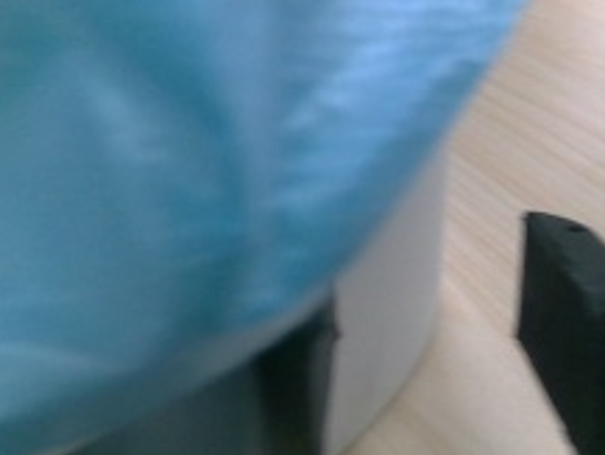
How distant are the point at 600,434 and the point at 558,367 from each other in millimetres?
11

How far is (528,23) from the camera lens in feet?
1.09

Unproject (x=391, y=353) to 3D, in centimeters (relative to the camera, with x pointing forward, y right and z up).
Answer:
(18.4, 2.8, -3.8)

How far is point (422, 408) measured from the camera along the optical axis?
0.20m

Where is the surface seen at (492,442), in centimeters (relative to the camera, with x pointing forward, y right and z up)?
(18.3, 5.9, -6.7)

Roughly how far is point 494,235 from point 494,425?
0.260ft

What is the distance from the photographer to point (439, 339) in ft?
0.69

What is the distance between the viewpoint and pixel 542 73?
30.1 centimetres

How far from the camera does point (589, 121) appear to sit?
10.68 inches

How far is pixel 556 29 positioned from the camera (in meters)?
0.33

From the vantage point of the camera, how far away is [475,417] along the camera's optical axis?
0.621ft

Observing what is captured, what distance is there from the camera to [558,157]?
0.26 metres

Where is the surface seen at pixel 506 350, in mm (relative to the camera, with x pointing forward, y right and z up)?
(202, 70, -42)

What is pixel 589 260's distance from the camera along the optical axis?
3.12 inches
